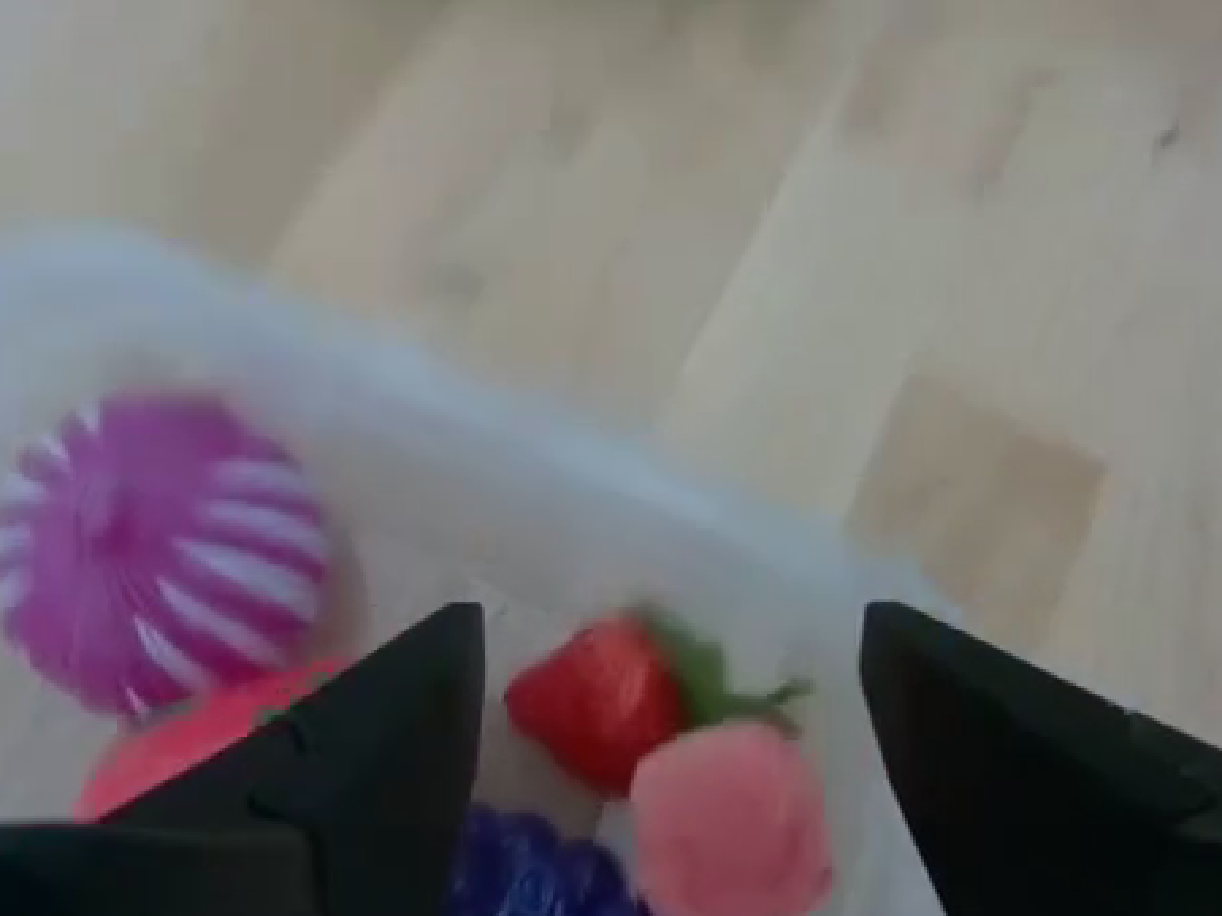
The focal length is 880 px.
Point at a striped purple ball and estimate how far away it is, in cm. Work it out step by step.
Pixel: (163, 551)
Edges: (100, 402), (208, 692)
Size in the image = √((208 − 100)² + (692 − 402)²) = 309 px
Physical size ≈ 5.0 cm
Distance = focal length × physical size ÷ size in the image = 880 × 5.0 ÷ 309 = 14.2 cm
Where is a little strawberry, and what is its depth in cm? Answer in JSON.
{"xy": [605, 697], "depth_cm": 14.6}
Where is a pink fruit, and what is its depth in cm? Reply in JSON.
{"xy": [727, 830], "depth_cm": 12.8}
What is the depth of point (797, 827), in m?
0.128
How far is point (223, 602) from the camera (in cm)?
13.4
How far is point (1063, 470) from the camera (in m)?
0.196
